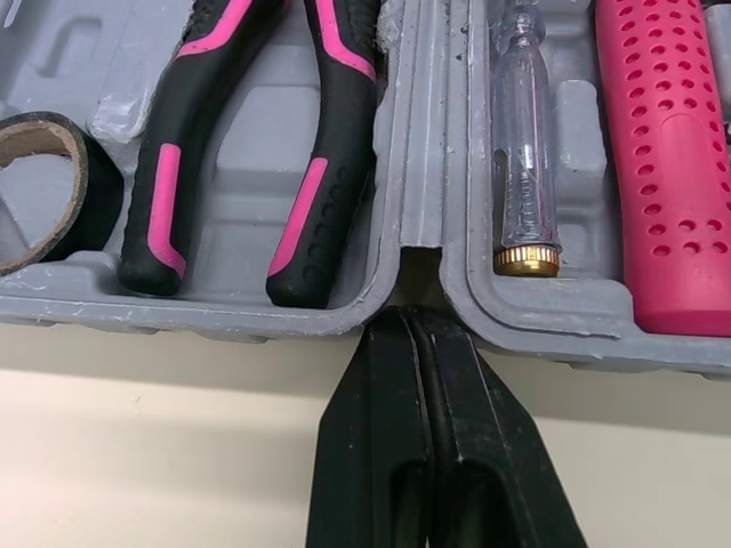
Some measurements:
[request] Quick one: depth of the open tool case near (423, 137)?
a) 6.3 centimetres b) 22.6 centimetres c) 9.7 centimetres d) 14.8 centimetres
[reply] c
[request] When you look at this photo, can you tell me which of the two, the surface at (244, 313) or the surface at (152, 66), is positioned farther away from the camera that took it?
a) the surface at (152, 66) b) the surface at (244, 313)
[reply] a
[request] Need depth of the surface at (218, 175) from the camera.
a) 10.7 centimetres b) 95.4 centimetres c) 22.1 centimetres d) 46.0 centimetres
[reply] a
